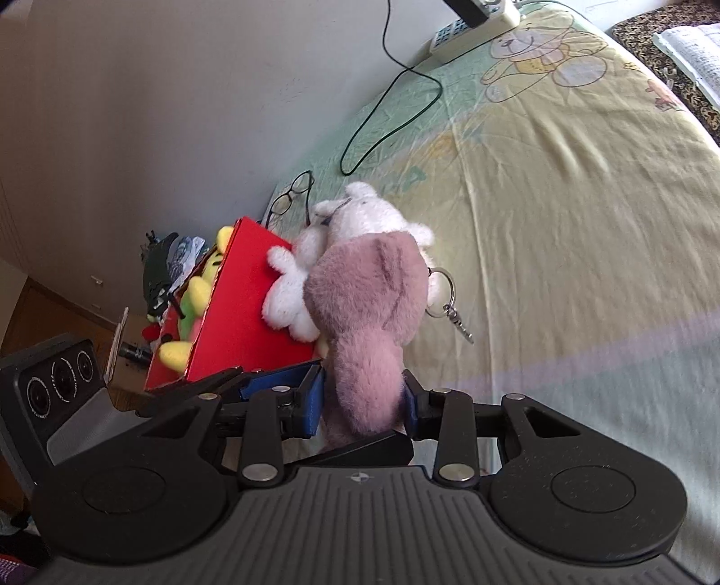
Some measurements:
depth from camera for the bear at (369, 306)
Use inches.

About 5.3 in.

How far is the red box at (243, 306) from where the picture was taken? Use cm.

About 32.1 cm.

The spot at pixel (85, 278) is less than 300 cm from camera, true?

Yes.

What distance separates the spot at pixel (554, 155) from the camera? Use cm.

About 22.8 cm.

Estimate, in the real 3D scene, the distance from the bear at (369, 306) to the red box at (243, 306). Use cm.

About 22.2 cm.

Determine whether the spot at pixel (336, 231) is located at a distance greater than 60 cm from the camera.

No.

